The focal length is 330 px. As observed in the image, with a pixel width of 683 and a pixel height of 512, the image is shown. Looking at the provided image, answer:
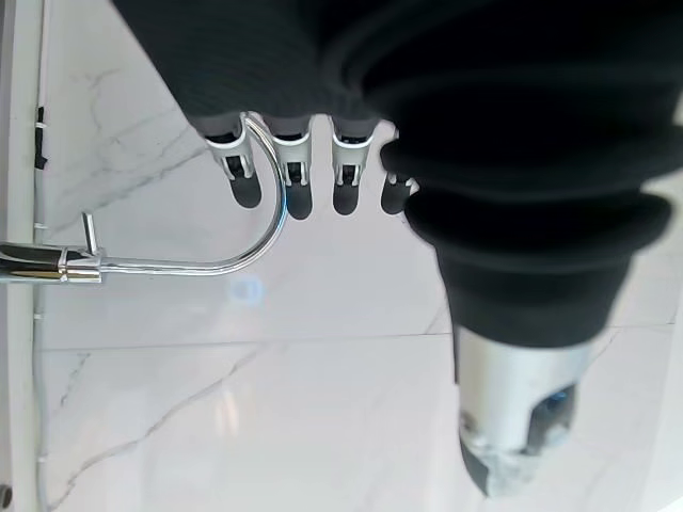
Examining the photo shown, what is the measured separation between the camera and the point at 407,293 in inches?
24.98

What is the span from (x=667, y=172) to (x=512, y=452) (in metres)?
0.12

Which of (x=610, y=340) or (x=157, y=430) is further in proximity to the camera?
(x=610, y=340)

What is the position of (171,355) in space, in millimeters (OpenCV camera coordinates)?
(-259, 117, 487)

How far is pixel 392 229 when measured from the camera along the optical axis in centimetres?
60.5

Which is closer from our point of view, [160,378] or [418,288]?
[160,378]

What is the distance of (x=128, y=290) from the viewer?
45.5 centimetres

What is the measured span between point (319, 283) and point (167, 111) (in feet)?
1.07

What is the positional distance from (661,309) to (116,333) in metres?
1.25

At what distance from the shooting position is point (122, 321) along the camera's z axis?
457 mm

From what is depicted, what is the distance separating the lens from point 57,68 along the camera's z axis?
394 millimetres

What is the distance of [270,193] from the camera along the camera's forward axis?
20.15 inches

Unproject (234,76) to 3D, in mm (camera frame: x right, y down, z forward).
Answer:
(-34, -60, 99)

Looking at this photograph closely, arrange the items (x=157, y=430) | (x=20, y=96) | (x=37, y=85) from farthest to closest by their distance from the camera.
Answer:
(x=157, y=430) → (x=37, y=85) → (x=20, y=96)

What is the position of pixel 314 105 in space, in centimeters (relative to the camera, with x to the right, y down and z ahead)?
(-1.1, -5.4, 10.5)

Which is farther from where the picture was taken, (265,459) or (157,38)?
(265,459)

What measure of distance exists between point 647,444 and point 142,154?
145.4 centimetres

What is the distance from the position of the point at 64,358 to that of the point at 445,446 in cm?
70.7

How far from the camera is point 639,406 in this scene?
36.77 inches

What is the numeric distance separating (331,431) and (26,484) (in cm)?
43.2

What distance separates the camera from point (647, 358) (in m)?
0.91

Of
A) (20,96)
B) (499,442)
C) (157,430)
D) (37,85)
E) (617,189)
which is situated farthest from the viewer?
(157,430)

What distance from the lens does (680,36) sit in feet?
0.24
